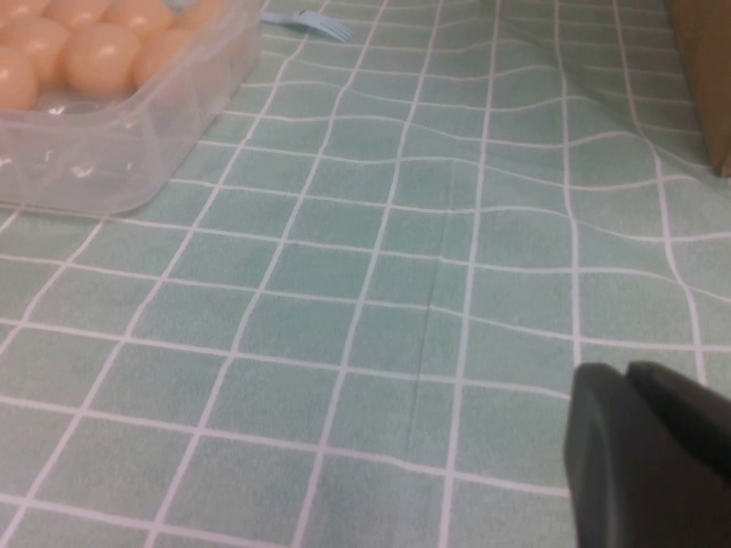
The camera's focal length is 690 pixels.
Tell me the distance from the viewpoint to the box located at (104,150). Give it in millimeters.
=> 331 mm or so.
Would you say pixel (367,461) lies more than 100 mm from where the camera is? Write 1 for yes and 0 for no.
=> 1
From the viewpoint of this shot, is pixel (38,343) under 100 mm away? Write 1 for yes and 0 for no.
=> 0
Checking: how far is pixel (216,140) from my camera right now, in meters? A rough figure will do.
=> Maybe 0.41 m.
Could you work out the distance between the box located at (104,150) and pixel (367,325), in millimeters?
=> The distance is about 154 mm.
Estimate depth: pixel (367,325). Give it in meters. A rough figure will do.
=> Around 0.29 m.
